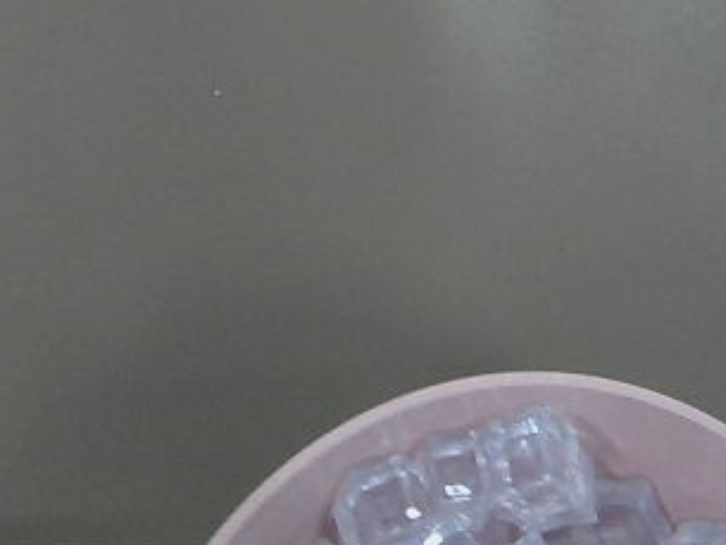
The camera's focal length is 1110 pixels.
Input: Depth of the surface at <246, 429> from the viewer (m)? Digits only.
Output: 0.390
Input: Tell me the distance between the surface at <65, 310> and the surface at <422, 353>. Give it in m. Digits only.
Output: 0.125
Input: If I drew a straight line from the surface at <134, 210> to the surface at <541, 148>, how long would it be (m)? Digits only.
Output: 0.153
